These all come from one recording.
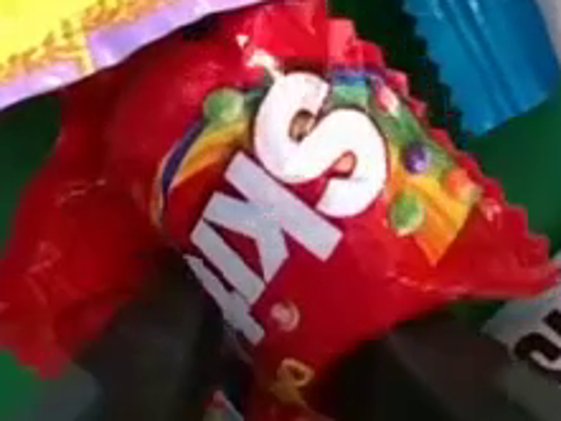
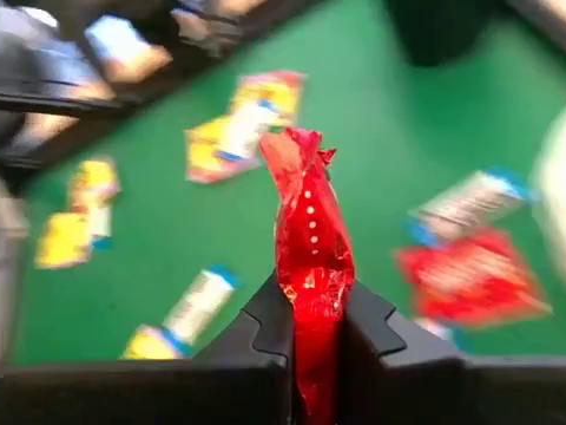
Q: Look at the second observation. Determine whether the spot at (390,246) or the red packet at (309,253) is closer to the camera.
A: The red packet at (309,253)
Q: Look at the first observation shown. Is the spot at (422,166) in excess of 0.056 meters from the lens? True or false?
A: True
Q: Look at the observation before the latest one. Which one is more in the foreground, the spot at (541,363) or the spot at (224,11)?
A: The spot at (224,11)
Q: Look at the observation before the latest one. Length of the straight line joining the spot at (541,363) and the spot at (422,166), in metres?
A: 0.039 meters
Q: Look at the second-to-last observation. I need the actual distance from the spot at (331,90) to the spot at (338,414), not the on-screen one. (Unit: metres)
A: 0.038 meters
